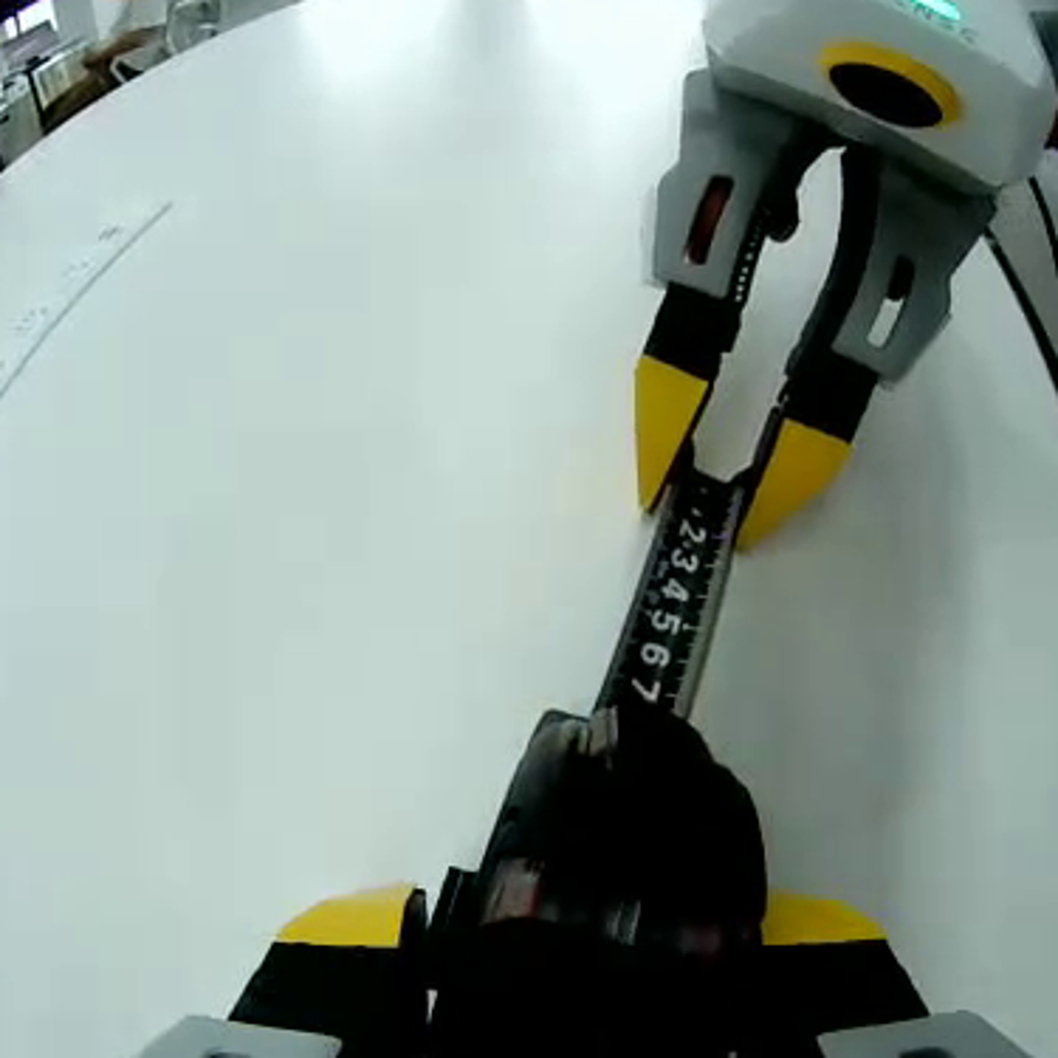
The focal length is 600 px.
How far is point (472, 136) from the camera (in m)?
0.303
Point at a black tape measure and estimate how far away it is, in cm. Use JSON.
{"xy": [670, 630], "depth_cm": 17.2}
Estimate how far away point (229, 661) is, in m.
0.163
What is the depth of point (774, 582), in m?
0.190
